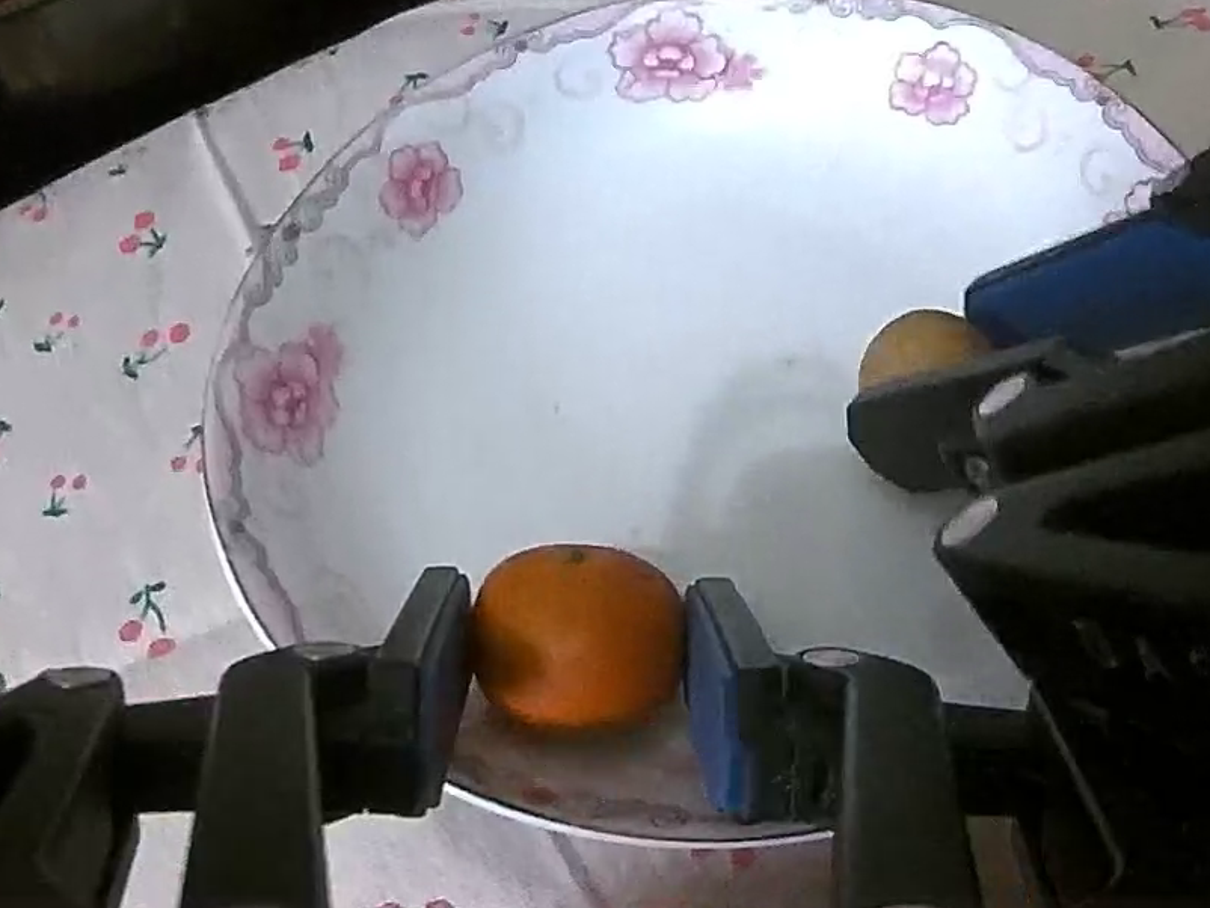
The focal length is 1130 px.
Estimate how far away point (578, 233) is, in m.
0.238
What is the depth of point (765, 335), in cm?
21.5
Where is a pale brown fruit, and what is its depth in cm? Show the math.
Position in the image: (925, 337)
Endpoints: (862, 358), (973, 327)
Size in the image = √((973 - 862)² + (358 - 327)²) = 115 px
Physical size ≈ 1.9 cm
Distance = focal length · physical size / size in the image = 1130 · 1.9 / 115 = 18.7 cm
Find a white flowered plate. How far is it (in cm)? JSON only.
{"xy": [589, 290], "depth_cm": 22.9}
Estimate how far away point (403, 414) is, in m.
0.213
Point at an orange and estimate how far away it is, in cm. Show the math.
Position in the image: (572, 629)
Endpoints: (576, 545), (576, 730)
Size in the image = 730 - 545 = 185 px
Physical size ≈ 2.5 cm
Distance = focal length · physical size / size in the image = 1130 · 2.5 / 185 = 15.3 cm
